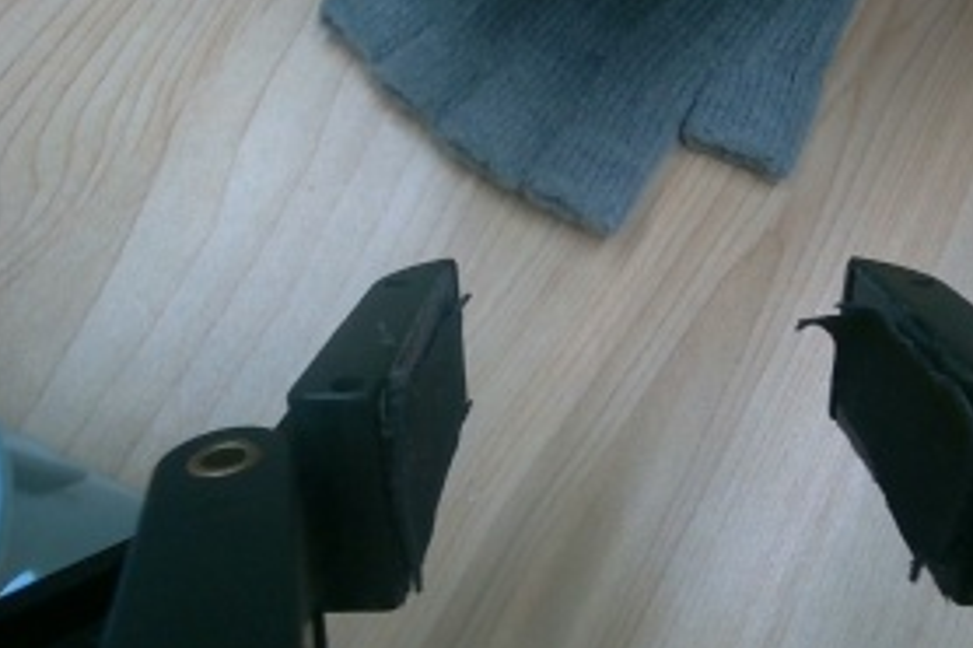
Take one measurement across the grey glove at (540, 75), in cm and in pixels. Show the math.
Physical span ≈ 11.5 cm
Endpoints: (369, 75), (824, 75)
Span in pixels = 824 − 369 = 455 px
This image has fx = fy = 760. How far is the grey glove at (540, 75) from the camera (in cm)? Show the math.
Distance = focal length × physical span / span in pixels = 760 × 11.5 / 455 = 19.2 cm
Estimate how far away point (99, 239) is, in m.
0.165
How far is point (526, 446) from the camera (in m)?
0.161
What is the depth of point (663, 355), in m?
0.172
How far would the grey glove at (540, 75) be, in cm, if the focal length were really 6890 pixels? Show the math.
Distance = focal length × physical span / span in pixels = 6890 × 11.5 / 455 = 174.1 cm
